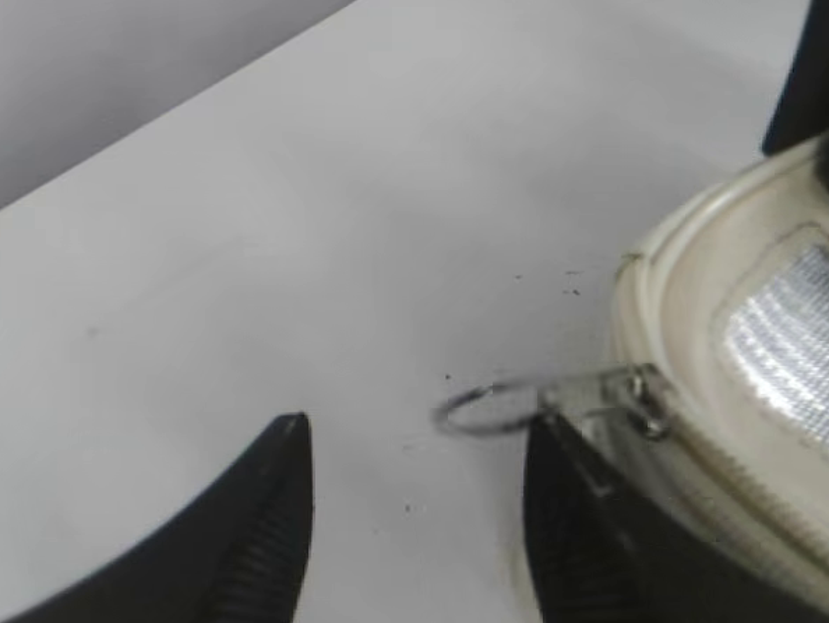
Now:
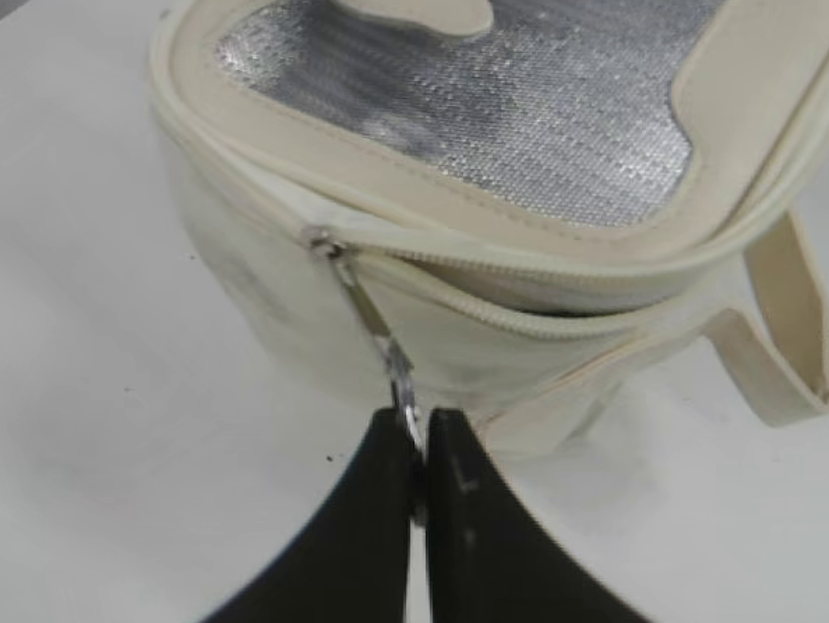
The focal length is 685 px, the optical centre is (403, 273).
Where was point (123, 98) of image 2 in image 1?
[305, 260]
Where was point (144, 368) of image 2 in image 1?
out of view
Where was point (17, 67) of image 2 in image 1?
[171, 200]
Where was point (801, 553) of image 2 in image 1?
out of view
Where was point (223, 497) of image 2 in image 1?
out of view
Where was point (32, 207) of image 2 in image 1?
[197, 398]
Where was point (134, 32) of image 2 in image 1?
[313, 176]
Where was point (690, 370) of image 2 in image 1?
out of view
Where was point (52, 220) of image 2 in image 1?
[223, 421]
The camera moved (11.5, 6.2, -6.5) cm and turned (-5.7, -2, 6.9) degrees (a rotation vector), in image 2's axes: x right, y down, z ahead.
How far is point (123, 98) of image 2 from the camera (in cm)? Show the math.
Same point in image 1: (305, 260)
Lens distortion: small
Corrected for the turn = (305, 260) rotated by (5.7, 2, -6.9) degrees = (324, 202)
Shift in x = 324 − 123 = 201 px
Pixels from centre = 324 − 403 = -79 px
Depth = (focal length × move right − pixels from centre × move ahead) / shift = (685 × 11.5 − (-79) × (-6.5)) / 201 = (7877.5 − 513.5) / 201 = 7364 / 201 = 36.6 cm
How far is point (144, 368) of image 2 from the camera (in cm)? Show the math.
Same point in image 1: out of view, so can't triangulate
Depth ≈ 28.4 cm
